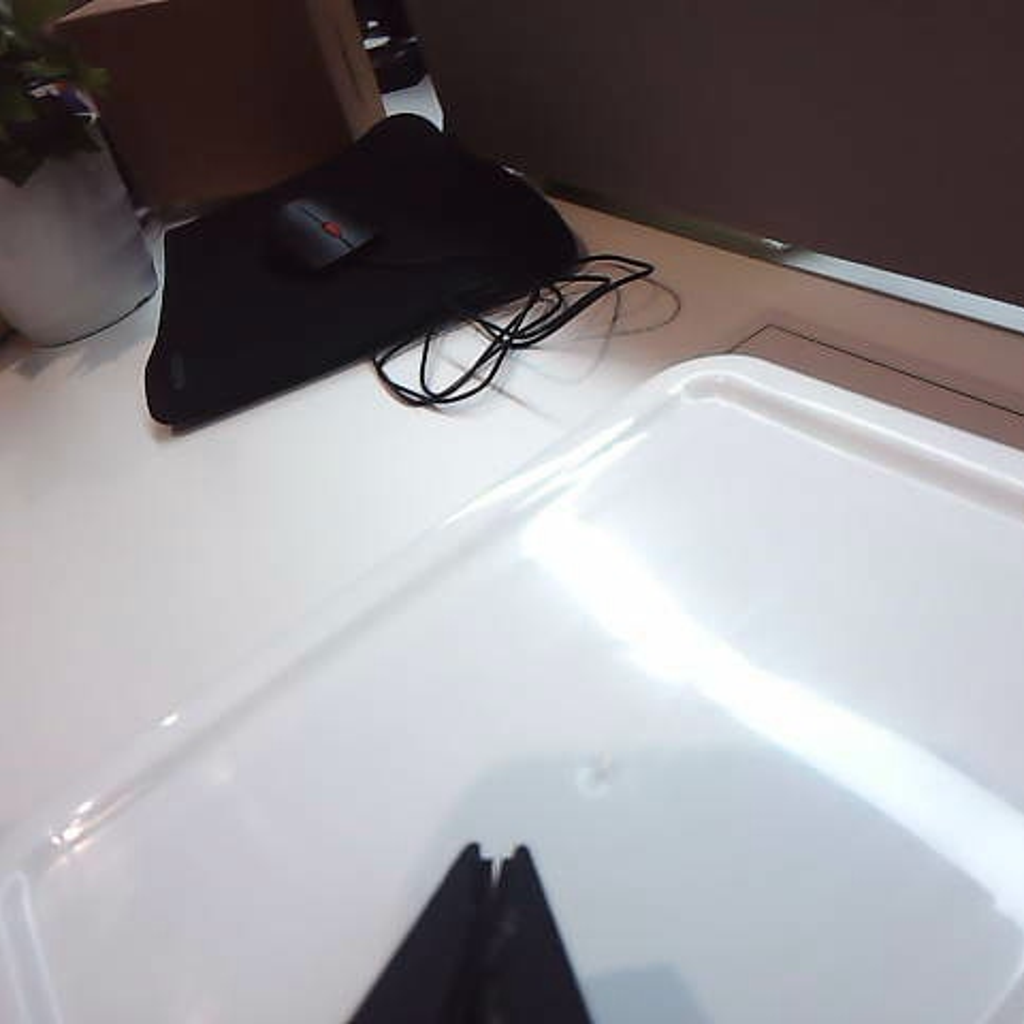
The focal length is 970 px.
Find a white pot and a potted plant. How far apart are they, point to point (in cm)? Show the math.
White pot: pixel (50, 246), depth ≈ 72.3 cm
Potted plant: pixel (7, 180), depth ≈ 67.4 cm
Gap in the image plane ≈ 3.3 cm
Depth gap = 72.3 - 67.4 = 4.9 cm
Distance = √(gap in the image plane² + depth gap²) = √(3.3² + 4.9²) = 5.9 cm
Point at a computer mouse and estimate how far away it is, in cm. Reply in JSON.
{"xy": [310, 235], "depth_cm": 68.3}
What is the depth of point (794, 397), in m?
0.43
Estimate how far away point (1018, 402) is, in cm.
40.7
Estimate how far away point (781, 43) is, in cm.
44.4
